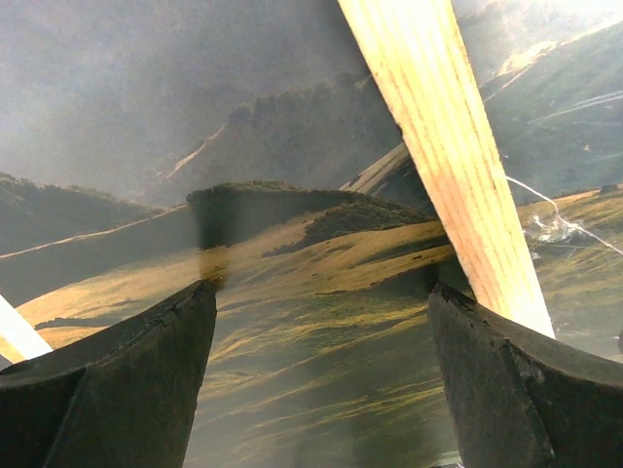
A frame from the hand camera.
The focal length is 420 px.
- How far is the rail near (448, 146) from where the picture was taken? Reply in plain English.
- The rail near (448, 146) is at a depth of 0.109 meters.
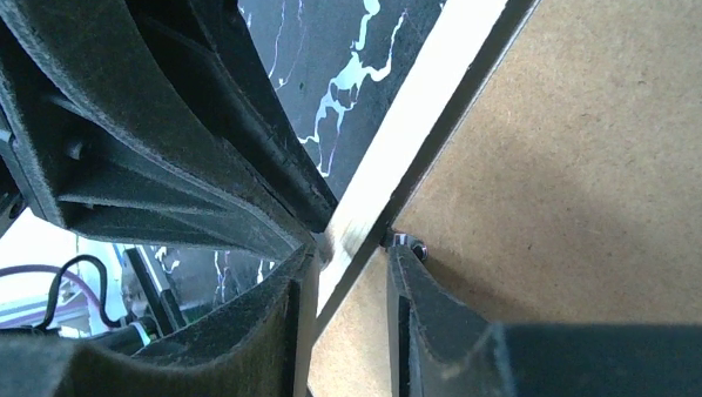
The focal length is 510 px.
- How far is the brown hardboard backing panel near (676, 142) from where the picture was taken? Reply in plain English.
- The brown hardboard backing panel near (676, 142) is at a depth of 0.088 meters.
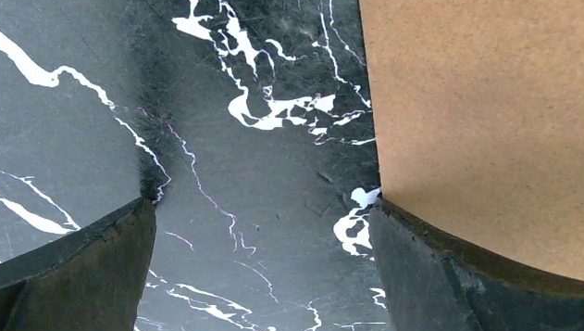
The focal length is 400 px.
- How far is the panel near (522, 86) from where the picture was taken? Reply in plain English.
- The panel near (522, 86) is at a depth of 0.105 meters.
